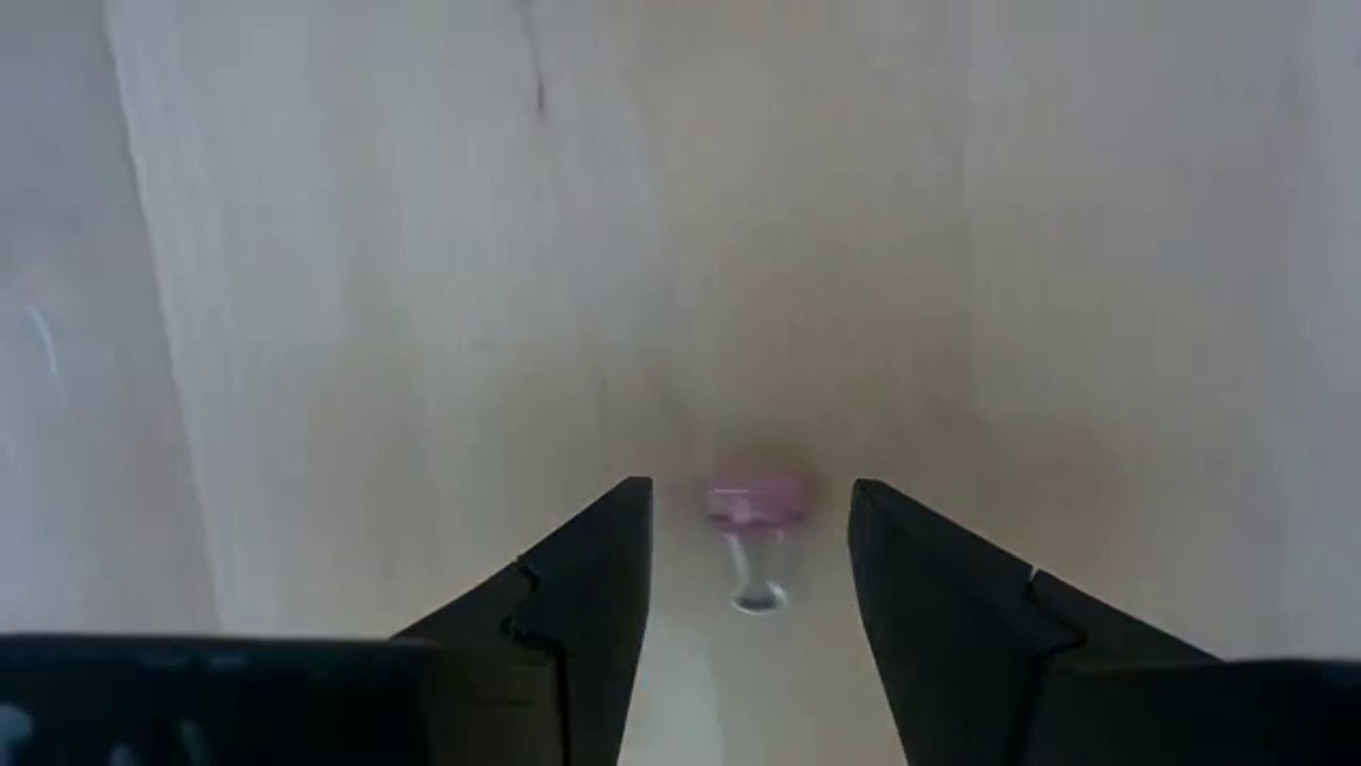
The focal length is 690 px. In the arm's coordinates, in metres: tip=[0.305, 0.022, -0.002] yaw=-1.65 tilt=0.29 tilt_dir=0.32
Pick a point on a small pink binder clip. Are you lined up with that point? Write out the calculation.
Small pink binder clip: at (753, 507)
Where the gripper would land: (752, 493)
Gap right in the picture ≈ 0.000 m
Gap up in the picture ≈ -0.002 m
Picture right, in the arm's axes = (cos(yaw), sin(yaw)) = (cos(-1.65), sin(-1.65)) = (-0.079, -0.997)
Picture up, in the arm's axes = (-sin(yaw), cos(yaw)) = (0.997, -0.079)
Move = gap right × picture right + gap up × picture up = 0.000 × (-0.079, -0.997) + (-0.002) × (0.997, -0.079) = (-0.002, 0.000) m
Goal = tip + move = (0.305, 0.022) + (-0.002, 0.000) = (0.303, 0.022) m
Distance to move = √((-0.002)² + 0.000²) = 0.002 m
Lined up (within 0.02 m)? 0.002 < 0.02, so yes
